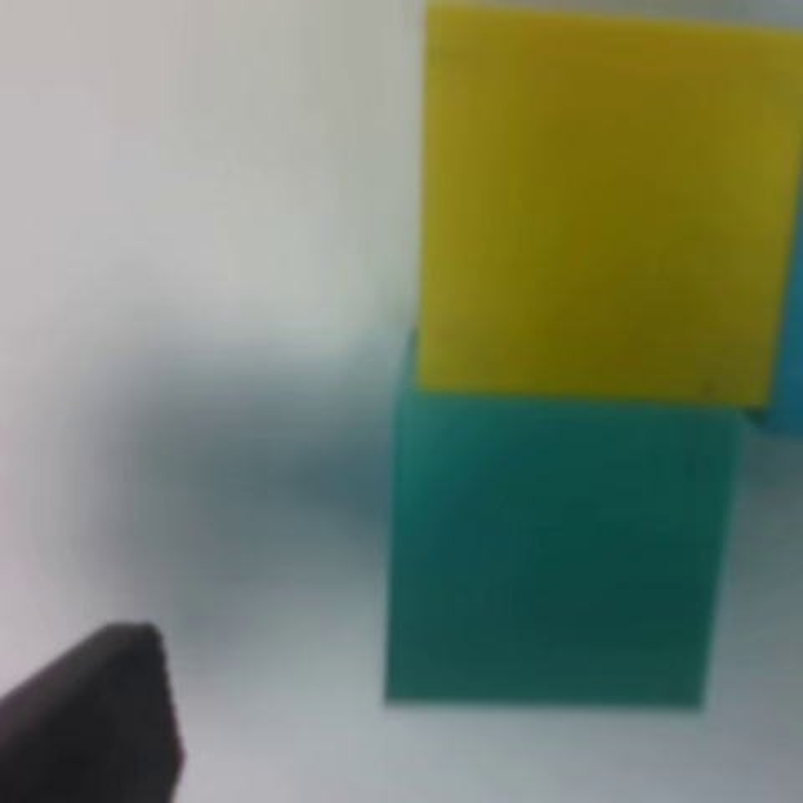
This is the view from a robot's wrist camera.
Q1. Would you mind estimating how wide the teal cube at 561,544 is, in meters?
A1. 0.040 meters

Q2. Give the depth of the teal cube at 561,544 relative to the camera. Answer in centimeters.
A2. 12.3 centimeters

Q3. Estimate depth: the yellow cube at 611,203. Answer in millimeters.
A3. 111 millimeters

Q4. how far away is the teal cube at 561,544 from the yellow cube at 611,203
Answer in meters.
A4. 0.041 meters

